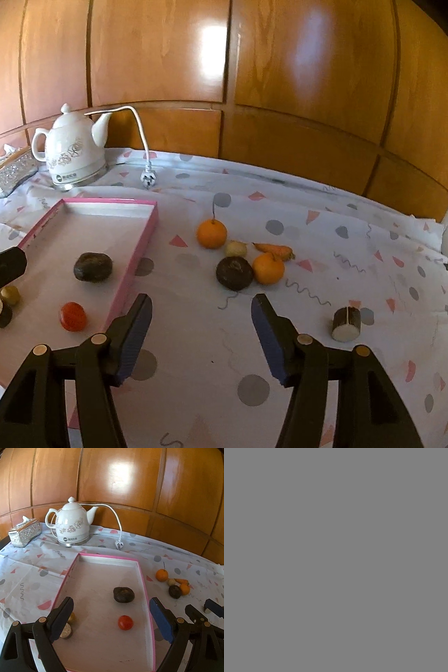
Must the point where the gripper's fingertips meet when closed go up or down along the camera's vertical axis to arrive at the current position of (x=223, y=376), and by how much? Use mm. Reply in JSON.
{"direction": "down", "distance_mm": 85}

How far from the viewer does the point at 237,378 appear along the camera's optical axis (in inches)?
5.89

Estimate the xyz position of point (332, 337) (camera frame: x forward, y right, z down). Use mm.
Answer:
(193, 127, 124)

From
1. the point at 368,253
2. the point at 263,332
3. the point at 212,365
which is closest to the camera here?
the point at 263,332

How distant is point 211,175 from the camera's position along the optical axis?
0.448 meters

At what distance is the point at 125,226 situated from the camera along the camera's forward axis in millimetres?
289

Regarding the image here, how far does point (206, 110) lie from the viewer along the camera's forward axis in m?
0.428

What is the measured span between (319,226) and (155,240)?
0.899ft

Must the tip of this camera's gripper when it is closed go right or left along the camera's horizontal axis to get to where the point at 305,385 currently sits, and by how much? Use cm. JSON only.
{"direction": "right", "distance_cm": 4.1}

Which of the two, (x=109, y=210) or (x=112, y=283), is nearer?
(x=112, y=283)

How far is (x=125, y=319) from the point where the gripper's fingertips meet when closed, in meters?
0.053

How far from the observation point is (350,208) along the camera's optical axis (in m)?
0.418

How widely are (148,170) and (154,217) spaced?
14.6 centimetres

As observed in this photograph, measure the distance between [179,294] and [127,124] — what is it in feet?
1.503

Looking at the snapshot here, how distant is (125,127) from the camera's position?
18.30 inches

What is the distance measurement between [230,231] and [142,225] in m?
0.131

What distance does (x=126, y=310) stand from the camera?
0.611 feet

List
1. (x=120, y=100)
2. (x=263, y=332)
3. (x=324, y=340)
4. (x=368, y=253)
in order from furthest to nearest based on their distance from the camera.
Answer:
(x=120, y=100) > (x=368, y=253) > (x=324, y=340) > (x=263, y=332)

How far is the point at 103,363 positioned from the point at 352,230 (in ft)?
1.360

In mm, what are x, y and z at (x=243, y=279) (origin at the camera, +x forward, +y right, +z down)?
(227, 22, 60)

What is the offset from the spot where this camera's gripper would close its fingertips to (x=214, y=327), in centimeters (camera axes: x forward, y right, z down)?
(6.5, 0.5, 5.5)

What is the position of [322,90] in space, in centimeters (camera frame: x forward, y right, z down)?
(35.3, 21.7, -28.5)

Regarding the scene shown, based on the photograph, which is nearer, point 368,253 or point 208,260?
point 208,260

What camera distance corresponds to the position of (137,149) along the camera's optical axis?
0.498 meters

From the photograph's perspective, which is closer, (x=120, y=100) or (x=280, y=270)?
(x=280, y=270)

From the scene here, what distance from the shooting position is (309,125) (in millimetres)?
408

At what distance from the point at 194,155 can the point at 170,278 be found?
316 mm
